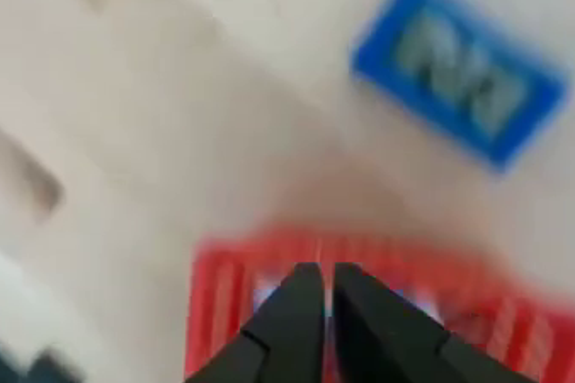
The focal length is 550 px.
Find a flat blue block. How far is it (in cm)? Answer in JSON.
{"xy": [456, 65], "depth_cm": 17.5}
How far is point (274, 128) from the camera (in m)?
0.21
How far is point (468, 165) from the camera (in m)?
0.20
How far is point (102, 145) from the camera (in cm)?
22.1
